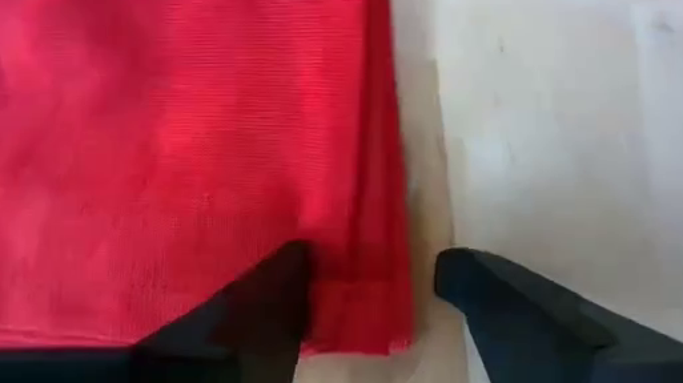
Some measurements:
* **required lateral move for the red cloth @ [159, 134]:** left
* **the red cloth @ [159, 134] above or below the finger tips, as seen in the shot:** above
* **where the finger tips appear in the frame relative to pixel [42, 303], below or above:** above
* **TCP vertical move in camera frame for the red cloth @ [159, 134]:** up
